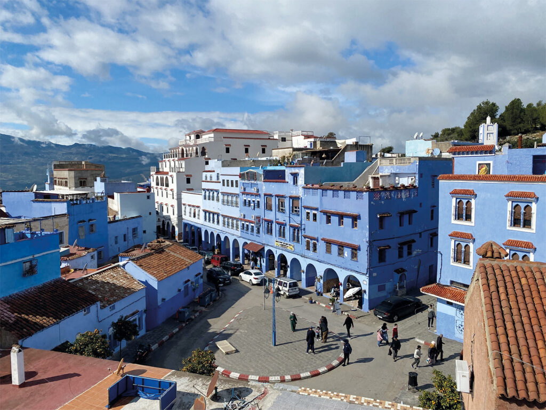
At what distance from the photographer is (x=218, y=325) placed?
25.7 metres

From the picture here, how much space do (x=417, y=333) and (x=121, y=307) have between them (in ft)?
60.4

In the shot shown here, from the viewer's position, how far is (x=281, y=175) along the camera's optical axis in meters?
37.7

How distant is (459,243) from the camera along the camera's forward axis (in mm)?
22578

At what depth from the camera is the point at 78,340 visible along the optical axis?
54.0ft

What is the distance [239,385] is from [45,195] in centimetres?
3699

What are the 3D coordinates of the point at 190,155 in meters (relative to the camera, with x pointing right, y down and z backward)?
(-15.18, -9.03, -68.19)

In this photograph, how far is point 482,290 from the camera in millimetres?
9062

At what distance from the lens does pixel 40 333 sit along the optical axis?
16516 millimetres

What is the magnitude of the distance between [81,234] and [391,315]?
95.2ft

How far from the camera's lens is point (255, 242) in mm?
41125

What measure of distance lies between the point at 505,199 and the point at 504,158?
321cm

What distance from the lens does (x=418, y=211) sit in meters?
31.6

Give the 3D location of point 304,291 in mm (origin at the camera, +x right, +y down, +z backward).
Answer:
(2771, 7697, -33094)

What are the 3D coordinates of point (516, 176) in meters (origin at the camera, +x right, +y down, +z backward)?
(13.36, -1.56, -20.41)

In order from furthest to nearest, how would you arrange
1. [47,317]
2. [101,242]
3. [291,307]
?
[101,242] > [291,307] > [47,317]

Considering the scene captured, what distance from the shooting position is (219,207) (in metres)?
48.2

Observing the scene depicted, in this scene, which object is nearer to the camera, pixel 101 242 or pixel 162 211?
pixel 101 242

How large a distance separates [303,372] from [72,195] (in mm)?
30031

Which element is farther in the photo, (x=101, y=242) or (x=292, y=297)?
(x=101, y=242)

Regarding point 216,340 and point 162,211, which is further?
point 162,211

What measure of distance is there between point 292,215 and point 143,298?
15.6 m

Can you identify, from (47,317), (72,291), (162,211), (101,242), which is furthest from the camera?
(162,211)
